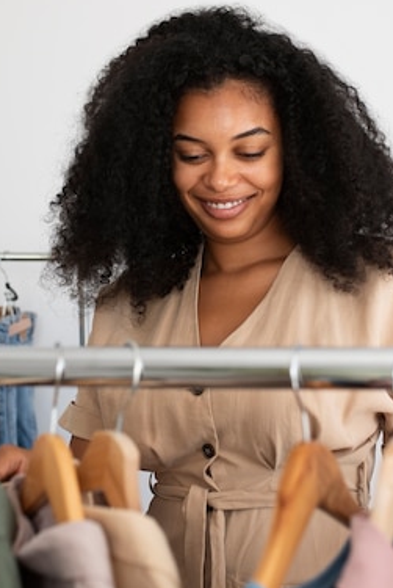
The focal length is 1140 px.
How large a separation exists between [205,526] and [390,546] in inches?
31.2

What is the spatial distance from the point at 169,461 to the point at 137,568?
76 centimetres

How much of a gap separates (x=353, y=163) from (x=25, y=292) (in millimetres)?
1653

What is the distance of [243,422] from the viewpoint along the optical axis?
1.54 meters

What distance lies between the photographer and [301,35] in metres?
2.93

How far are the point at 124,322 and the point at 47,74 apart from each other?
143 centimetres

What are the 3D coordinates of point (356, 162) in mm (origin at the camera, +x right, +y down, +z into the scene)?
(230, -190, 1638)

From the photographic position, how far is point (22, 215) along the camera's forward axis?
3.05m

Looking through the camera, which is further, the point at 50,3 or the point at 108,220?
the point at 50,3

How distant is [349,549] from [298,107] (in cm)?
94

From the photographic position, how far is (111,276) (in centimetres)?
183

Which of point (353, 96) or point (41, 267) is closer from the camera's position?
point (353, 96)

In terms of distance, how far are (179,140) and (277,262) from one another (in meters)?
0.24

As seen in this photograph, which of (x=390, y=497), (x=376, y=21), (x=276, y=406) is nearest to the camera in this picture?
(x=390, y=497)

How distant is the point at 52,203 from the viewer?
1.87 meters

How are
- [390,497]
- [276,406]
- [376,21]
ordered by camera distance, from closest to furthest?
[390,497] → [276,406] → [376,21]

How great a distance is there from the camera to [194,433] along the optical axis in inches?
61.5

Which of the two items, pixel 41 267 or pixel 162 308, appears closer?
pixel 162 308

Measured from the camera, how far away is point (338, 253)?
1.57 metres

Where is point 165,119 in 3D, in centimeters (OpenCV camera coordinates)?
(-5, -25, 165)

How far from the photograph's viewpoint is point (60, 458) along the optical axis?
0.91 metres

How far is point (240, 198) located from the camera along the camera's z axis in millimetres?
1589

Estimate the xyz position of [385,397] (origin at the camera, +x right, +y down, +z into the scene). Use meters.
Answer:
(0.25, 0.14, 1.53)
